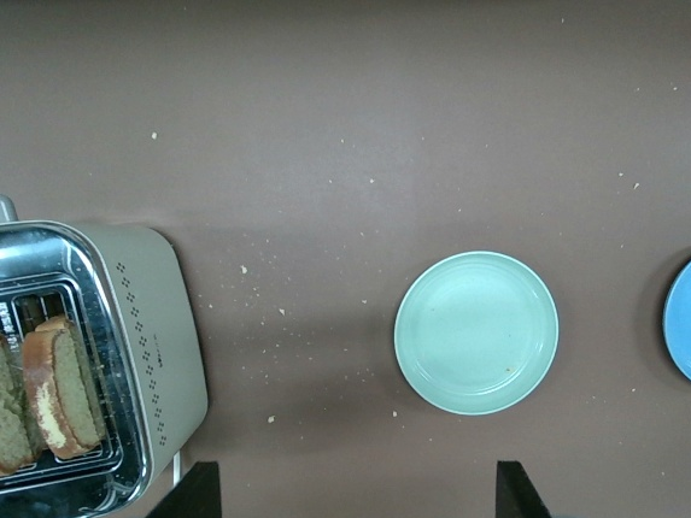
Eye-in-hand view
With the gripper at the image centre, which of its sides is less likely to bump the mint-green plate at (475, 330), left or right?
Left.
Suppose the image is mirrored so that its left and right trade places. Is the toaster then on the right or left side?
Right.
